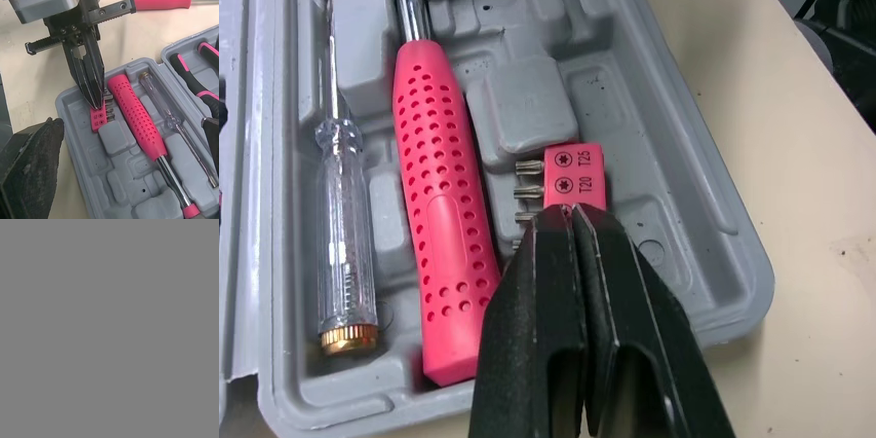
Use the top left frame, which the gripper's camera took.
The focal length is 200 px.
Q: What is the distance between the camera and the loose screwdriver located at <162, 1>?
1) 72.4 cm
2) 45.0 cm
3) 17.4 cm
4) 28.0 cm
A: 4
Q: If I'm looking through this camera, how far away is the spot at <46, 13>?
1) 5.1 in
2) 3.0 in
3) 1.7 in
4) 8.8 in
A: 1
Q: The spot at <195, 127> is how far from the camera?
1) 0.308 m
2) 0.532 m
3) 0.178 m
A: 3
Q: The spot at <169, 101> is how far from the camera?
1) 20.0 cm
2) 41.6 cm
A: 1
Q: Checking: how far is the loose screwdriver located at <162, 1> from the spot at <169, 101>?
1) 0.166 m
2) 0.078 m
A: 1
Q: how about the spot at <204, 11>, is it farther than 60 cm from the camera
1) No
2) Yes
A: 1
